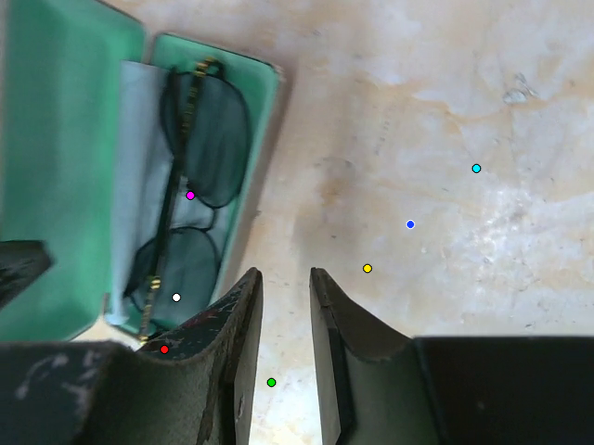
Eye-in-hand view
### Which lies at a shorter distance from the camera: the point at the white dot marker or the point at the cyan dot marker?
point at the cyan dot marker

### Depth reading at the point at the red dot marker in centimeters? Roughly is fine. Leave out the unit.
7

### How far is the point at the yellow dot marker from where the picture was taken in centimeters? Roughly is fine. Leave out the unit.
18

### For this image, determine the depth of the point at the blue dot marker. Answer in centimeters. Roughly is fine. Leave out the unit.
17

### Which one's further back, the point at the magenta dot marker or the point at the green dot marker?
point at the green dot marker

